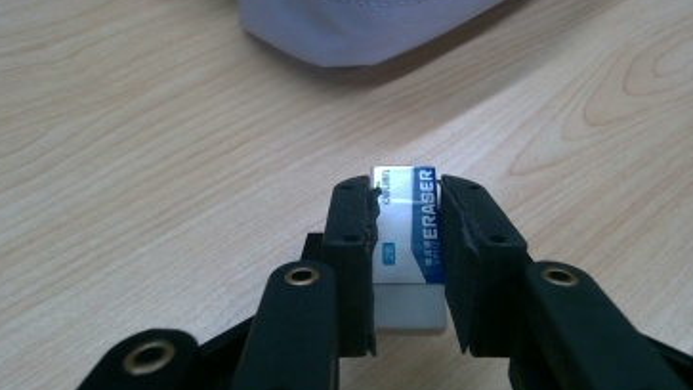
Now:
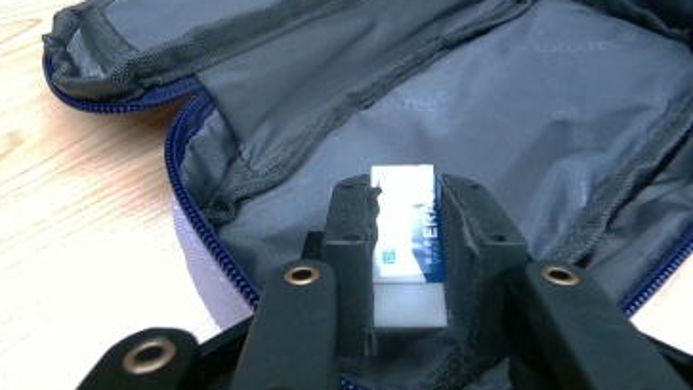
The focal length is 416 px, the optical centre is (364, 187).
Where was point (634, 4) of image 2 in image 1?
out of view
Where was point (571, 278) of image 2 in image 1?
on the gripper
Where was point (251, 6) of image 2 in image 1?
out of view
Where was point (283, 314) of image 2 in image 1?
on the gripper
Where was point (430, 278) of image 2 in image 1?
moved
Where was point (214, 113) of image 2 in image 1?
out of view
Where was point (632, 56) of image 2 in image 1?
out of view
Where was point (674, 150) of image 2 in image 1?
out of view
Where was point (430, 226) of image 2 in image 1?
moved
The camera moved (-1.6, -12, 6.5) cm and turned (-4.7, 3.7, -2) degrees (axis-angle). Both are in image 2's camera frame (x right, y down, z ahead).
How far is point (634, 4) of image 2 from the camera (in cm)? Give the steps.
Match in image 1: out of view, so can't triangulate
Depth ≈ 18.7 cm
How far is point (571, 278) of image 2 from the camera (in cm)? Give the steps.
Match in image 1: it moves with the camera, so can't triangulate
Depth ≈ 7.0 cm
